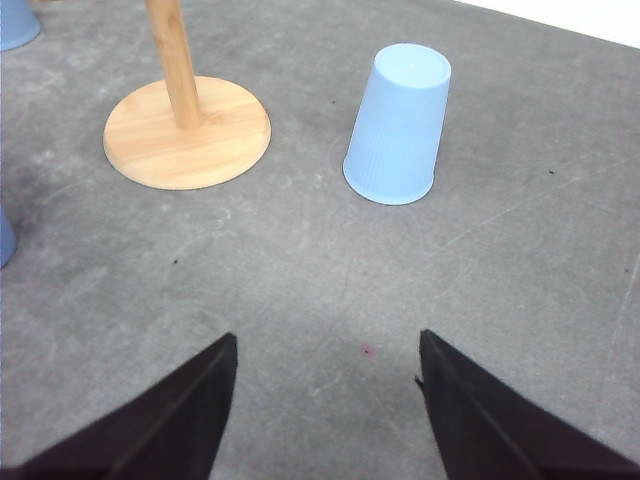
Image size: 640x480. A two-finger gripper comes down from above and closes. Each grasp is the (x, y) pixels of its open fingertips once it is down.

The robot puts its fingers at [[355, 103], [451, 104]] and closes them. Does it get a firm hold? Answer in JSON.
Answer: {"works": true}

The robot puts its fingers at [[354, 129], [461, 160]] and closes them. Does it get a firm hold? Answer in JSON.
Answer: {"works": false, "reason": "misses"}

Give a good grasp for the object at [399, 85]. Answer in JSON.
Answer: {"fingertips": [[350, 96], [456, 117]]}

